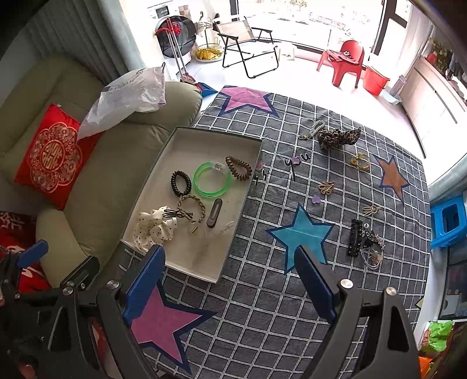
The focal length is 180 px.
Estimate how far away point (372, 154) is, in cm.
37.0
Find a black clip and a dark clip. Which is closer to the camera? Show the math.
Black clip: at (355, 238), depth ≈ 29.2 cm
Dark clip: at (214, 216), depth ≈ 33.6 cm
Depths: 29.2 < 33.6
Closer: black clip
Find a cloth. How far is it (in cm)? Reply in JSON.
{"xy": [263, 291], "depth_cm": 28.2}
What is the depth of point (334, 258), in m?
0.289
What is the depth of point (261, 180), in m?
0.363
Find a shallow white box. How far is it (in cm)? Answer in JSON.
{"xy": [210, 140], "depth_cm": 39.8}
